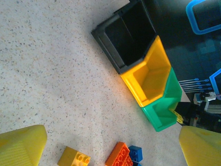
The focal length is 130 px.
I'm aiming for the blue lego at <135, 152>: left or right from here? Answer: right
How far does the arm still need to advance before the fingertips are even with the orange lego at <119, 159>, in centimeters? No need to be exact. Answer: about 13 cm
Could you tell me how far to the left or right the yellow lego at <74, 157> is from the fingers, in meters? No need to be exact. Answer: left by 0.06 m
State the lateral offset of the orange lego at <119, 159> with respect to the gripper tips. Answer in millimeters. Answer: right by 17 mm
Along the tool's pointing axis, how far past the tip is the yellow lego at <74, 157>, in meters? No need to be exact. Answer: about 0.07 m
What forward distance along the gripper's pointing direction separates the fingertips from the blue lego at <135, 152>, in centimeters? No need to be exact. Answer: about 16 cm
